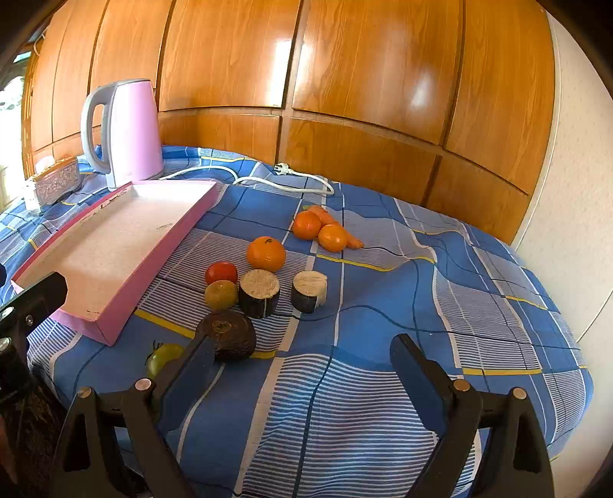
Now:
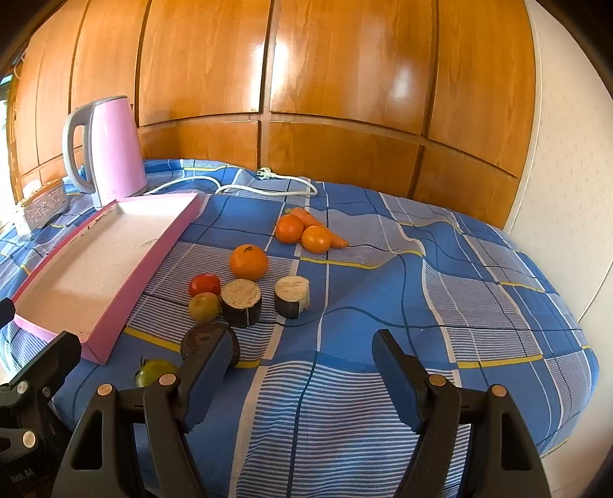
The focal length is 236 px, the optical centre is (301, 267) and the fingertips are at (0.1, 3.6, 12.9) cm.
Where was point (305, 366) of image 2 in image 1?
[321, 360]
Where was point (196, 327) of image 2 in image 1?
[212, 314]
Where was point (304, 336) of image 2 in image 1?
[320, 331]
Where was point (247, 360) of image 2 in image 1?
[262, 350]
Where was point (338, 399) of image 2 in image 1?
[351, 395]
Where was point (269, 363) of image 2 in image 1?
[286, 354]
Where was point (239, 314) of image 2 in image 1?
[255, 304]
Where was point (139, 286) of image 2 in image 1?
[153, 269]
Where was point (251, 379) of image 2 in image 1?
[266, 370]
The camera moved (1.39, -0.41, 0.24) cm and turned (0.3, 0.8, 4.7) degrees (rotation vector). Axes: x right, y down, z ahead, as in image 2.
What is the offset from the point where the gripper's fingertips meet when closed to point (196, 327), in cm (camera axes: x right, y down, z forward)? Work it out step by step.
In image 1: (212, 314)
Lens distortion: too large to triangulate
Estimated depth ≈ 15.6 cm
Right of the camera ≈ -7.6 cm
Down from the camera ≈ 4.4 cm
From the fingertips = (right, down, depth) − fingertips = (-7.6, 4.4, 15.6) − (0.1, 3.6, 12.9) = (-7.7, 0.8, 2.7) cm
Between the fingers? no
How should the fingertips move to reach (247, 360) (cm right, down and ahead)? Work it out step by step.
In image 1: (262, 350)
Lens distortion: too large to triangulate
Estimated depth ≈ 16.0 cm
Right of the camera ≈ -4.0 cm
Down from the camera ≈ 6.8 cm
From the fingertips = (right, down, depth) − fingertips = (-4.0, 6.8, 16.0) − (0.1, 3.6, 12.9) = (-4.1, 3.2, 3.1) cm
Between the fingers? no
